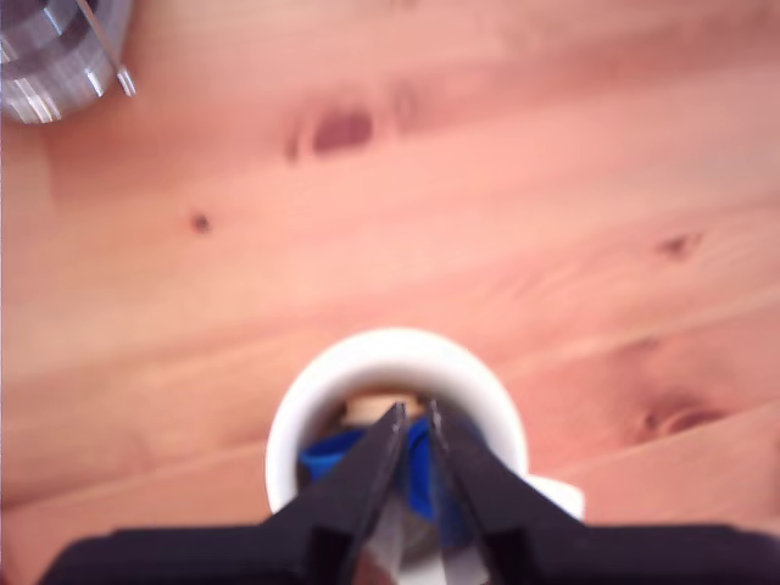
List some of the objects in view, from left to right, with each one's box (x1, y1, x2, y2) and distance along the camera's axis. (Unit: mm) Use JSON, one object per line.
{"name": "silver metal object", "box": [0, 0, 135, 123], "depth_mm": 275}
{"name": "white mug", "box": [266, 328, 584, 585], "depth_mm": 191}

